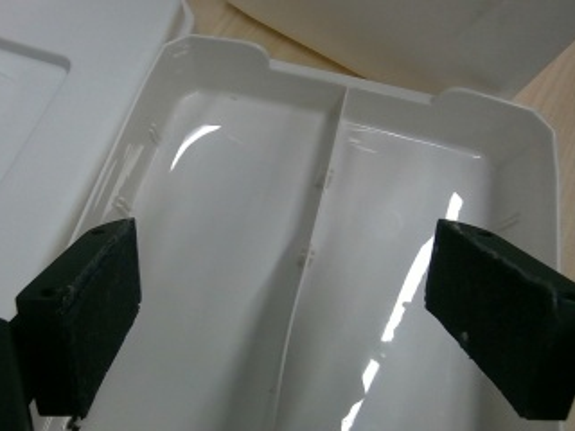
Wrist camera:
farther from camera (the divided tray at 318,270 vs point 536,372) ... The divided tray at 318,270.
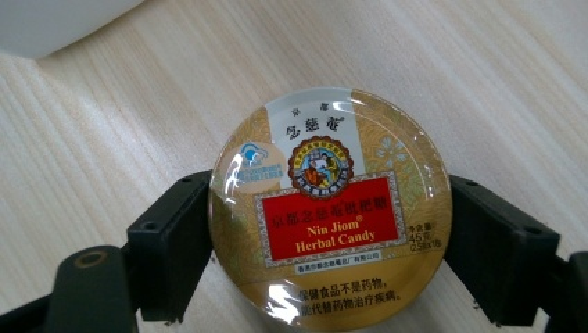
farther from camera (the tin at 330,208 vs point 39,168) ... Point 39,168.
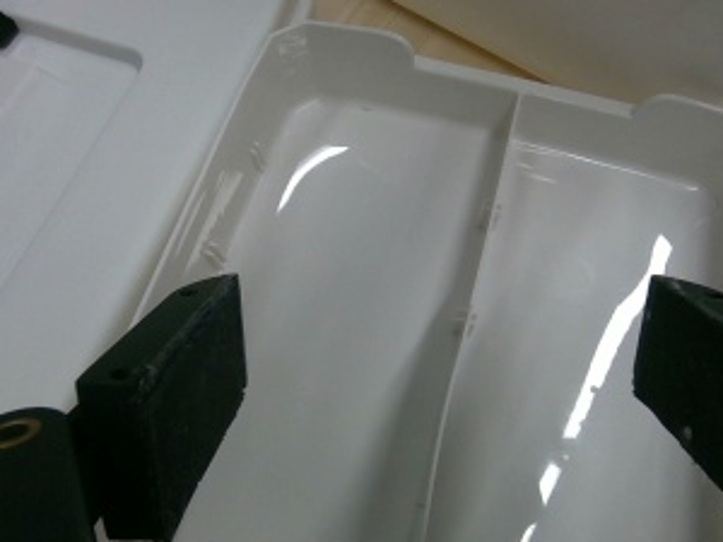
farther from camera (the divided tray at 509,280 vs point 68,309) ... The divided tray at 509,280.
